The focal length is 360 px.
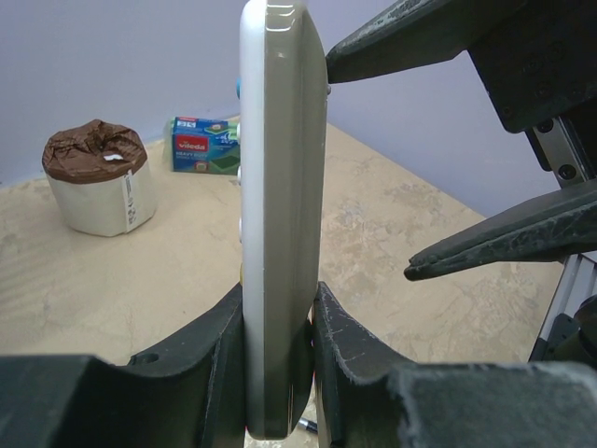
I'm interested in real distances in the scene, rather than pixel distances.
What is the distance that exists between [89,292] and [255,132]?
440 mm

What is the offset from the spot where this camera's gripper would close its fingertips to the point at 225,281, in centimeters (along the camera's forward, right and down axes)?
(33.9, -9.8, 4.8)

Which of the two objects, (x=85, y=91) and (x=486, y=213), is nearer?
(x=85, y=91)

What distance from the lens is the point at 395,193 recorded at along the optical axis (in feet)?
2.351

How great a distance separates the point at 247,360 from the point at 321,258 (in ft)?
1.470

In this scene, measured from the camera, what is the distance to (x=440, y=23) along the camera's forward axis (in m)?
0.103

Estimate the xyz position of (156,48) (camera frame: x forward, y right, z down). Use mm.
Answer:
(616, -253, -306)

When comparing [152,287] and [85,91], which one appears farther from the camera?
[85,91]

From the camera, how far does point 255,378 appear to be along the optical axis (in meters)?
0.105

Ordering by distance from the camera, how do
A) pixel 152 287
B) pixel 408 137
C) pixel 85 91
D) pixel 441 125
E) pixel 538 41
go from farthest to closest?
pixel 408 137 > pixel 441 125 > pixel 85 91 > pixel 152 287 > pixel 538 41

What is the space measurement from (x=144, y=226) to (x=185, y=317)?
0.550 ft

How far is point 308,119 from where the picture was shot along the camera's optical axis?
9.0cm

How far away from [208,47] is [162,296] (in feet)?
1.625

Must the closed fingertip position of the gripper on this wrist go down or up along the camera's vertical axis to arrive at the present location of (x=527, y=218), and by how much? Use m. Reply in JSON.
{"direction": "up", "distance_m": 0.026}

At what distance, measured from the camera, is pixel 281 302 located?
10.0 cm

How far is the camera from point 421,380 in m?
0.033

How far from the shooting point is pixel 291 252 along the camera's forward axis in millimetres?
97

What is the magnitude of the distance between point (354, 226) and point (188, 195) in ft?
0.914

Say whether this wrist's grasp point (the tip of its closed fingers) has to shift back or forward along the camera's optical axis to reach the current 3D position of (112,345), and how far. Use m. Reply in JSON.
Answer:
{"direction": "forward", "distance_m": 0.247}

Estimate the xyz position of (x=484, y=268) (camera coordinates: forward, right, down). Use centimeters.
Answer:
(61.1, 30.5, 7.0)

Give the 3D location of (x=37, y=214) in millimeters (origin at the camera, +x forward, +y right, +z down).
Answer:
(504, -374, -18)

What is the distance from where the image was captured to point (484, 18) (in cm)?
10.9

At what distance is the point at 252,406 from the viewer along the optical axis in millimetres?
107

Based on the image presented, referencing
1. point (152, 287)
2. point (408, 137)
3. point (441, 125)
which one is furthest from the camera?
point (408, 137)

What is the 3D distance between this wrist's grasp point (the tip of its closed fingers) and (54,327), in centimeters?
37.6

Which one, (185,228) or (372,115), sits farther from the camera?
(372,115)
